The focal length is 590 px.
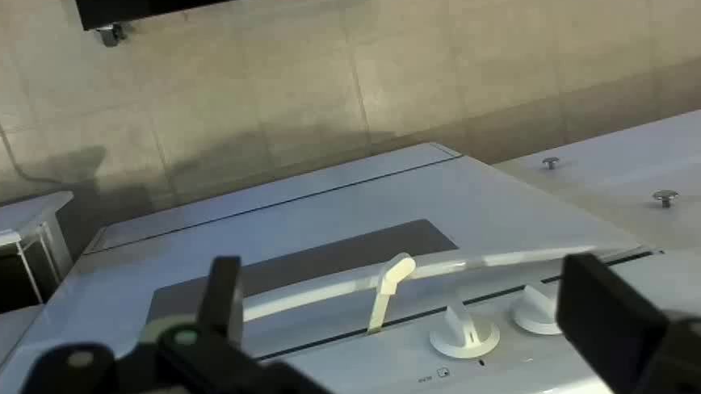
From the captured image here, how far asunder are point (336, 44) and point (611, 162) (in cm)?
57.2

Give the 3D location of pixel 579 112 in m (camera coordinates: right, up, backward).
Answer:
(0.505, 0.188, -1.382)

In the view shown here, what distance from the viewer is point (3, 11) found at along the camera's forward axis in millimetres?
1117

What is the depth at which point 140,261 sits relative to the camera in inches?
37.01

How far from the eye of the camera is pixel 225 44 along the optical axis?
3.960 ft

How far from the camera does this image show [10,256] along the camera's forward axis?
3.552 ft

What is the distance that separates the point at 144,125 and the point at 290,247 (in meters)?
0.558

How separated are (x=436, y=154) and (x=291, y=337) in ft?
2.179

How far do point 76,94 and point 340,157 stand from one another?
57.3 centimetres

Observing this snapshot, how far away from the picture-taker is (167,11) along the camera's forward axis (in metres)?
1.106

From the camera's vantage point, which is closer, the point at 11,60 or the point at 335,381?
the point at 335,381

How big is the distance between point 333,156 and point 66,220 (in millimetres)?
604

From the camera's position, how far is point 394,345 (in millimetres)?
538

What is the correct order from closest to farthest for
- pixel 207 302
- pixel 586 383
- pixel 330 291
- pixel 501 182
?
pixel 207 302, pixel 586 383, pixel 330 291, pixel 501 182

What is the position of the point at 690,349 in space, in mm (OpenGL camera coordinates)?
(62, -28, -116)

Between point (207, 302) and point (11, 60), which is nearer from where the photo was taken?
point (207, 302)

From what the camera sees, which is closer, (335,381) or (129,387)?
(129,387)

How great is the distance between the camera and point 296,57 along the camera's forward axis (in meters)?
1.239

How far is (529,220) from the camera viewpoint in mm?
754

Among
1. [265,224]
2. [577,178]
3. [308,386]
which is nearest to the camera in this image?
[308,386]

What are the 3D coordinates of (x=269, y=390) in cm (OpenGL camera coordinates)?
(-1.3, -3.0, -9.1)

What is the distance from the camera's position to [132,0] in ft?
3.569

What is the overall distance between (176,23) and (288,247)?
60.0cm
